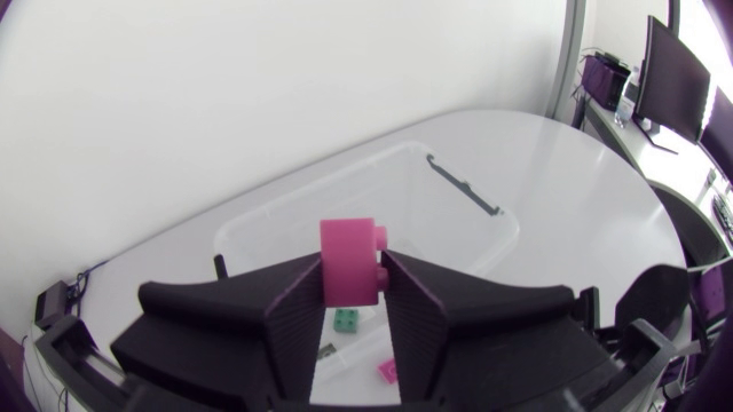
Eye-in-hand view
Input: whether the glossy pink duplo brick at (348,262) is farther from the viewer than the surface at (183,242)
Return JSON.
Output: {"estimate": false}
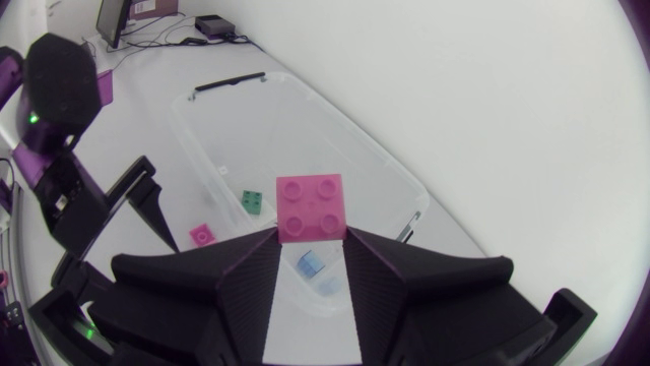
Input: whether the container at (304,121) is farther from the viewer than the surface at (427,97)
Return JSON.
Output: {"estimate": false}
